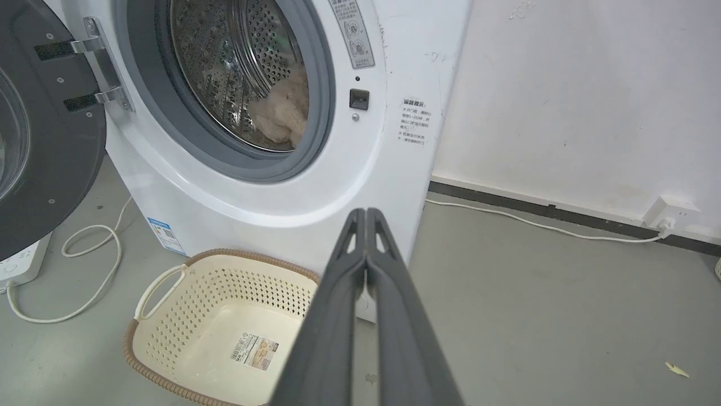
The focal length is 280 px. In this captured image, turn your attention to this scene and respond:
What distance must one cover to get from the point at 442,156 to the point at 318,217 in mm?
575

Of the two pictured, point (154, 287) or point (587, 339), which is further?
point (587, 339)

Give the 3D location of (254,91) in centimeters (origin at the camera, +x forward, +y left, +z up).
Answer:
(66.3, 25.0, 26.1)

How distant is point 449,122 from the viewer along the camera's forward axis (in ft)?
2.65

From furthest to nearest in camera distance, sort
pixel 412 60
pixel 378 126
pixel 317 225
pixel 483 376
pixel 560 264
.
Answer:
pixel 560 264 → pixel 483 376 → pixel 317 225 → pixel 378 126 → pixel 412 60

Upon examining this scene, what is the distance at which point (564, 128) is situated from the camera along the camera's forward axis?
2.350ft

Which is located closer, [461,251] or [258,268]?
[258,268]

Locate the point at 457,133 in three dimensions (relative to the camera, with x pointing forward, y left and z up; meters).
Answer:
(0.821, -0.297, 0.197)

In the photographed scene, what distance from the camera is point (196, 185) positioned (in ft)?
1.70

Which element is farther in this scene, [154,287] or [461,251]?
[461,251]

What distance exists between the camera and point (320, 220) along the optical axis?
431mm

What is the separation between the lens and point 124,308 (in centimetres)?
60.9

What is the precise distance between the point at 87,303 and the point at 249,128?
554 millimetres

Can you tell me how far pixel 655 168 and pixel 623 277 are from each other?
11.86 inches

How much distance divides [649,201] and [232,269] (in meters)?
1.12

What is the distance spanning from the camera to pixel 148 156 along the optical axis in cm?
49.7

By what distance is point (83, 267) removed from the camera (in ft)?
2.25

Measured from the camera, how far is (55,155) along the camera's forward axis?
0.40 meters

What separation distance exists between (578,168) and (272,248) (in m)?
0.84

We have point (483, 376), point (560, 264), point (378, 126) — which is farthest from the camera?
point (560, 264)

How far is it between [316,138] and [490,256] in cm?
62.0

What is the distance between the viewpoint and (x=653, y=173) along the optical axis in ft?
2.32

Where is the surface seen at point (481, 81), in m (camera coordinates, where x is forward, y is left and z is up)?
(0.718, -0.323, 0.311)
